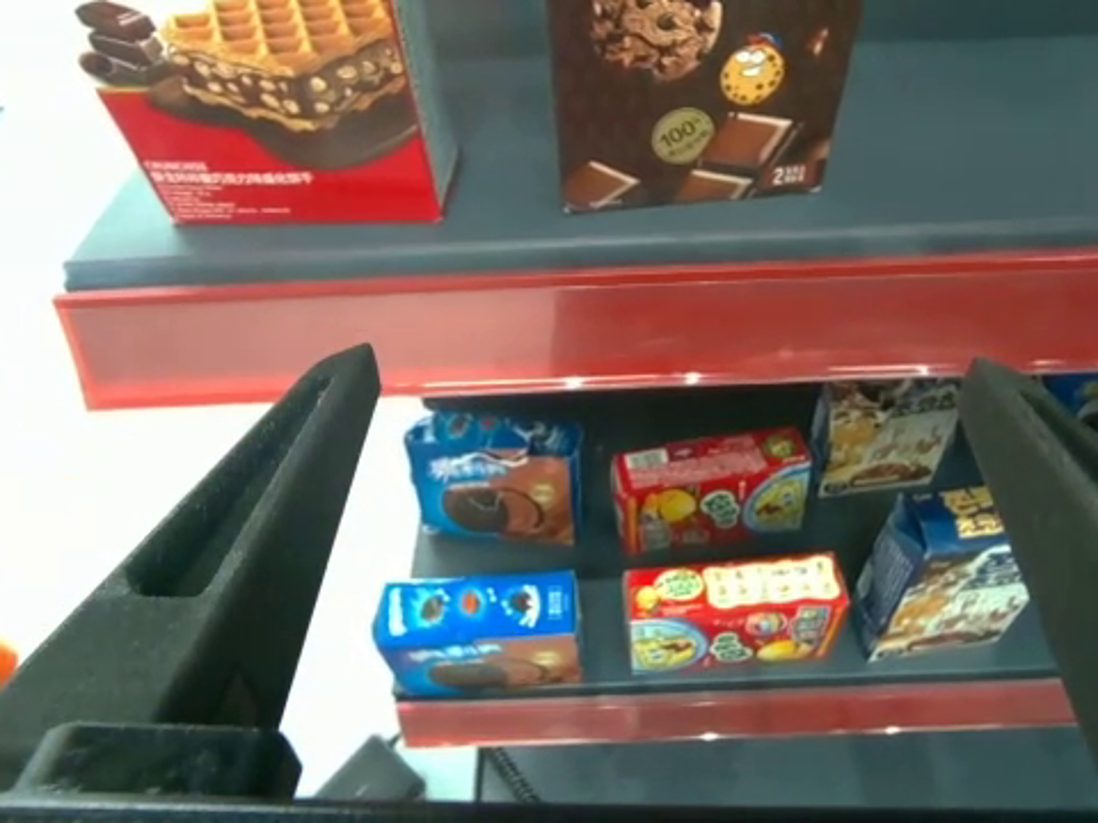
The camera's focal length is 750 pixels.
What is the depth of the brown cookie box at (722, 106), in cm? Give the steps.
Physical size ≈ 8.5 cm
Opposite edges: (554, 106), (838, 106)
Apparent size = 838 − 554 = 284 px
Depth = focal length × physical size / apparent size = 750 × 8.5 / 284 = 22.4 cm
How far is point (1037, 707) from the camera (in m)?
0.505
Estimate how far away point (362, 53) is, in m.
0.200
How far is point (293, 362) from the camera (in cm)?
23.1
